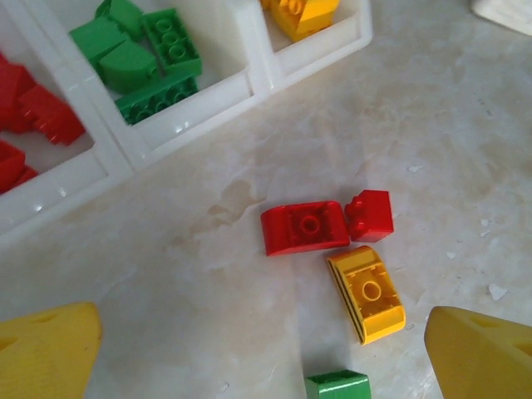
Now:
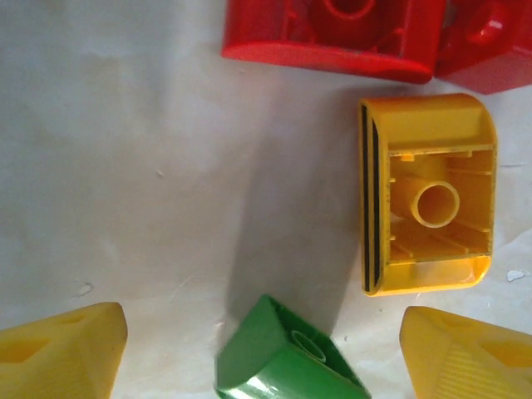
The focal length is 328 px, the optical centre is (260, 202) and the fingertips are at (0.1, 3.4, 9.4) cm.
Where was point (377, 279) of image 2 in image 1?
[362, 330]
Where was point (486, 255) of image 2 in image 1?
[400, 305]
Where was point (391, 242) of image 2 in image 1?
[360, 310]
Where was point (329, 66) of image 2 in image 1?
[310, 249]
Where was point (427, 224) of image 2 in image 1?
[371, 299]
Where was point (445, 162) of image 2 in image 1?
[367, 273]
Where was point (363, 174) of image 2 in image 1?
[339, 287]
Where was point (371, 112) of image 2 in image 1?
[332, 262]
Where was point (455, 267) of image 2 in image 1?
[391, 314]
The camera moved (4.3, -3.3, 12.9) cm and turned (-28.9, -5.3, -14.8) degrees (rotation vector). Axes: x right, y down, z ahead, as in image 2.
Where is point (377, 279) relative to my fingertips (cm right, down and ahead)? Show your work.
Same point in image 1: (362, 330)
Lens distortion: small
With the camera's turn undone = (362, 330) rotated by (28.9, 5.3, 14.8) degrees = (373, 185)
Parallax in y = 185 − 279 = -94 px
Pixels from centre = 185 − 202 = -17 px
Depth = (focal length × move down − pixels from centre × move ahead) ÷ parallax = (328 × (-3.3) − (-17) × 12.9) ÷ (-94) = (-1082.4 − (-219.3)) ÷ (-94) = -863.1 ÷ (-94) = 9.2 cm
Right of the camera = (x − centre x) × depth ÷ focal length = (377 − 260) × 9.2 ÷ 328 = 3.3 cm
Down from the camera = (y − centre y) × depth ÷ focal length = (279 − 202) × 9.2 ÷ 328 = 2.2 cm
From the fingertips = (right, down, depth) − fingertips = (3.3, 2.2, 9.2) − (0.1, 3.4, 9.4) = (3.2, -1.2, -0.2) cm
If I closed now, would that point be between the fingertips? maybe
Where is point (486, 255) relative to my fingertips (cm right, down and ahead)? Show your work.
Same point in image 1: (400, 305)
Lens distortion: small
With the camera's turn undone = (400, 305) rotated by (28.9, 5.3, 14.8) degrees = (419, 174)
Parallax in y = 174 − 255 = -81 px
Pixels from centre = 174 − 202 = -28 px
Depth = (focal length × move down − pixels from centre × move ahead) ÷ parallax = (328 × (-3.3) − (-28) × 12.9) ÷ (-81) = (-1082.4 − (-361.2)) ÷ (-81) = -721.2 ÷ (-81) = 8.9 cm
Right of the camera = (x − centre x) × depth ÷ focal length = (486 − 260) × 8.9 ÷ 328 = 6.1 cm
Down from the camera = (y − centre y) × depth ÷ focal length = (255 − 202) × 8.9 ÷ 328 = 1.4 cm
From the fingertips = (right, down, depth) − fingertips = (6.1, 1.4, 8.9) − (0.1, 3.4, 9.4) = (6.0, -2.0, -0.5) cm
If I closed now, would that point be between the fingertips? no
